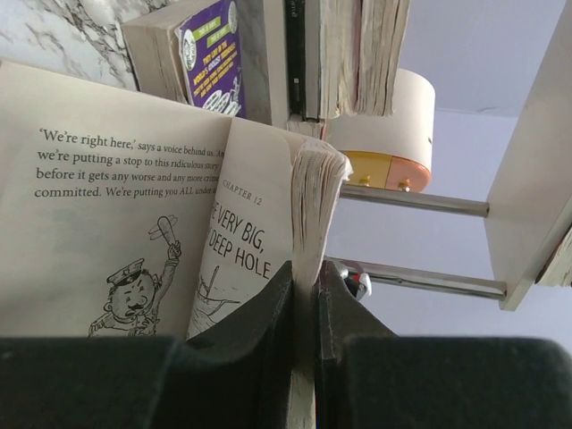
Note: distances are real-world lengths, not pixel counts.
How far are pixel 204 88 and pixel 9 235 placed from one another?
0.17 m

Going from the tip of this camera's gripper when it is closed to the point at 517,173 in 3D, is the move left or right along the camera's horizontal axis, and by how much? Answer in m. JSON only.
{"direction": "right", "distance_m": 0.289}

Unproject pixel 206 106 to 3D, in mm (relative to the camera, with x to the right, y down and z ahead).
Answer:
(-55, -76, 283)

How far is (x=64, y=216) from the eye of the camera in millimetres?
150

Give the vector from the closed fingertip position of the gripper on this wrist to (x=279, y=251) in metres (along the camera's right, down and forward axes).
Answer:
(-0.010, -0.005, 0.010)

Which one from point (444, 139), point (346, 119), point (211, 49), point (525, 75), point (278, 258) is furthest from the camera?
point (444, 139)

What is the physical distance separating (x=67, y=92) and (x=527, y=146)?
0.48 metres

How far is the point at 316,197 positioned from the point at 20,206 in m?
0.10

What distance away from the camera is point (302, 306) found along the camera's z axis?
0.10m

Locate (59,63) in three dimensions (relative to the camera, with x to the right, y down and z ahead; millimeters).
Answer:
(-103, -69, 188)

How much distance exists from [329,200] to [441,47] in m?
0.75

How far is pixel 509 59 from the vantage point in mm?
723

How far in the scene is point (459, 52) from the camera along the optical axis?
735 mm

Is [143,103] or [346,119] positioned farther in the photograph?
[346,119]

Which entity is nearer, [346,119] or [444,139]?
[346,119]

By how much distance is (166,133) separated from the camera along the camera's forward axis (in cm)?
17.2

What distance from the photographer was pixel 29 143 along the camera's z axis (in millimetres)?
137

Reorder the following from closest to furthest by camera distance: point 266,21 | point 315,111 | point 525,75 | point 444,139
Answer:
point 266,21 → point 315,111 → point 525,75 → point 444,139

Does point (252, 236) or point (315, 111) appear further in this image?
point (315, 111)

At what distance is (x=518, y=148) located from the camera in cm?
47.9

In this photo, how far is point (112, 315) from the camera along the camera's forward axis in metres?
0.17

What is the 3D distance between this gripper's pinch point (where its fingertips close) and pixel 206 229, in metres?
0.07

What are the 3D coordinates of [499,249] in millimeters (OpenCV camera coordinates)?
(290, 48, 498)

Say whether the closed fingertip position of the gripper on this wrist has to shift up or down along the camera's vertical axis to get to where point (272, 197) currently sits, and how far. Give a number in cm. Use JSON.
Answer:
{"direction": "up", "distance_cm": 2.7}

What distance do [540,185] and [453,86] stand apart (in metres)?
0.53

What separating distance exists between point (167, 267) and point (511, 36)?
0.75 metres

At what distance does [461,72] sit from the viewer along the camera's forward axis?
2.606 feet
